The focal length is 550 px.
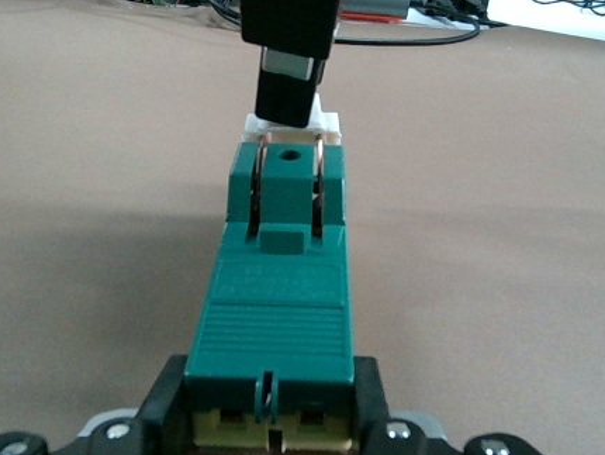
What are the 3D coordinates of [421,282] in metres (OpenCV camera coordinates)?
(0.048, 0.022, 0.218)

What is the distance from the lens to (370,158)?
31.0 centimetres

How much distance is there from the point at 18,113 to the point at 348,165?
211 mm

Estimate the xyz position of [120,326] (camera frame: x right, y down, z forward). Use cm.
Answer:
(-6.3, 3.4, 19.2)

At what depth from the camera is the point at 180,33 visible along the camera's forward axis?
0.518 metres

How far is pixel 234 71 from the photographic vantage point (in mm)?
428

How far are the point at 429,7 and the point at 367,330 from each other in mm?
564

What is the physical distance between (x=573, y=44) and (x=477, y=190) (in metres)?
0.378

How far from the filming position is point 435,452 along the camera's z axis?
4.64 inches

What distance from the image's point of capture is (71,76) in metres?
0.401

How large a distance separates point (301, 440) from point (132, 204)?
153 mm

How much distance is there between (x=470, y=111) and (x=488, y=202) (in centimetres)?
12.7

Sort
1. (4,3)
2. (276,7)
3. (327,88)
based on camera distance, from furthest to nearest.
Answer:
(4,3)
(327,88)
(276,7)

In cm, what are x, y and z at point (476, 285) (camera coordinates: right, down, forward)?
(7.0, 2.3, 21.8)

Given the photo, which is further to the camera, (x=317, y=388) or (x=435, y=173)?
(x=435, y=173)

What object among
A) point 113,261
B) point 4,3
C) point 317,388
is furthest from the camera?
point 4,3

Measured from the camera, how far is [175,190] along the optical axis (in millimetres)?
271

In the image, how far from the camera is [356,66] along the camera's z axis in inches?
17.90

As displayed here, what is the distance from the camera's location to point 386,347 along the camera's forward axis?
0.188m

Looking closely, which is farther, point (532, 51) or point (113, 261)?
point (532, 51)

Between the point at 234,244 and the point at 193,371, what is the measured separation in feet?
0.172

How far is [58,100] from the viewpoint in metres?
0.361

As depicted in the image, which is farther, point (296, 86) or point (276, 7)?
point (296, 86)
